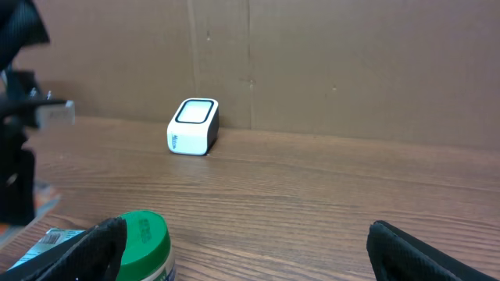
**Question:** how far ahead of the gripper tips is the green-lidded canister at (148, 264) along its axis
Give it in cm. No need to be exact.
**Answer:** 7 centimeters

**Question:** In its own camera frame, must the tool tip rise or drop to point straight at the green-lidded canister at (148, 264)?
**Answer:** down

**Question:** What's the sideways correction so the jaws line up with the green-lidded canister at (148, 264) (cm)? No need to be exact.
**Answer:** left: 8 centimeters

